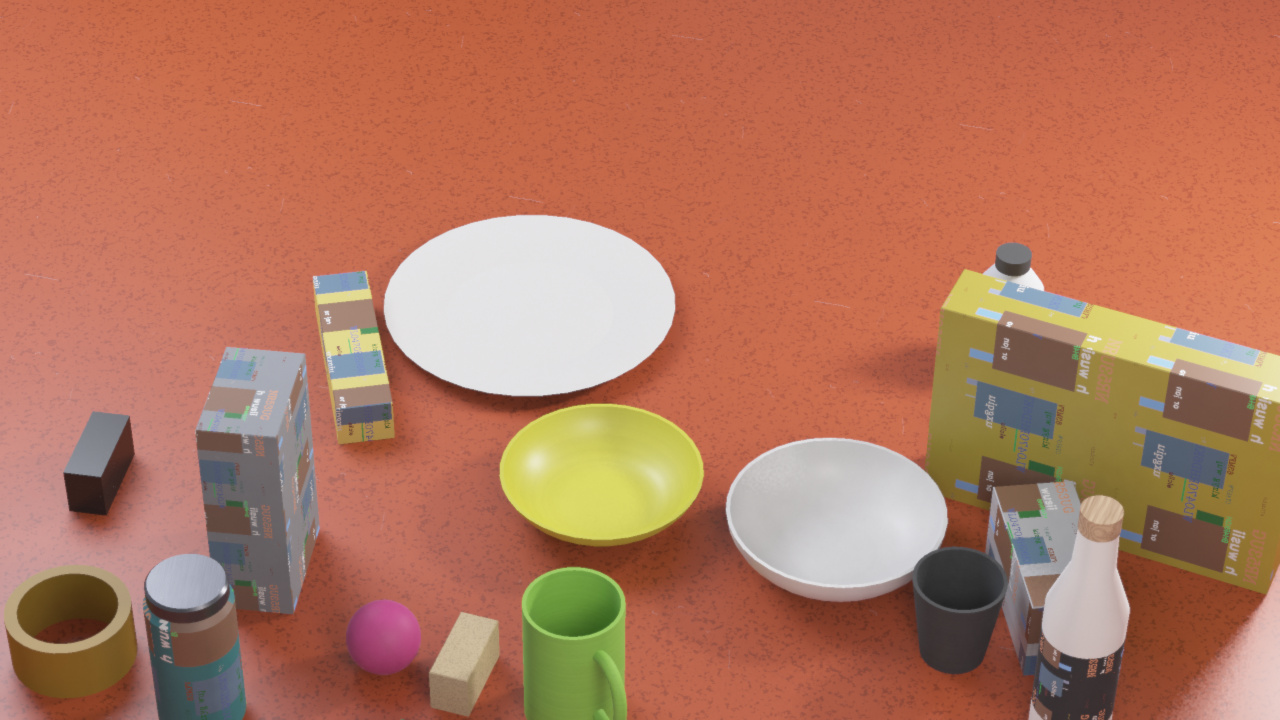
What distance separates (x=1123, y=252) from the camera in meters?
2.586

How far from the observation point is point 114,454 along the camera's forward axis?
2.304 metres

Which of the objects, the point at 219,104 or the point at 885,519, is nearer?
the point at 885,519

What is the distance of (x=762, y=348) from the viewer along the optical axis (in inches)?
97.43

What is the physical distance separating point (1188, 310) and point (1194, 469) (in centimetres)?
35.1

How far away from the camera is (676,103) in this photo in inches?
108.80

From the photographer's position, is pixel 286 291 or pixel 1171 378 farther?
pixel 286 291

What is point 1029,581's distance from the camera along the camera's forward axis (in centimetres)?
214.8

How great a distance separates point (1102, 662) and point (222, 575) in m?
0.634

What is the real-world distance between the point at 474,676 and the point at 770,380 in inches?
17.72

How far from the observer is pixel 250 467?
6.961ft

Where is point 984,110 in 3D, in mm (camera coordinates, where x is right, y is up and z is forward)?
(334, 242, 2760)

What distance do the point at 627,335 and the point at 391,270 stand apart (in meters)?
0.236

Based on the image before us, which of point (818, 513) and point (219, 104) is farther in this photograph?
point (219, 104)

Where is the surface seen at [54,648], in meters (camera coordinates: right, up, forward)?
(-0.435, -0.215, 2.118)

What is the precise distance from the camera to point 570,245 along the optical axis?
8.426 feet

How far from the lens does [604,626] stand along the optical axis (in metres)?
2.126
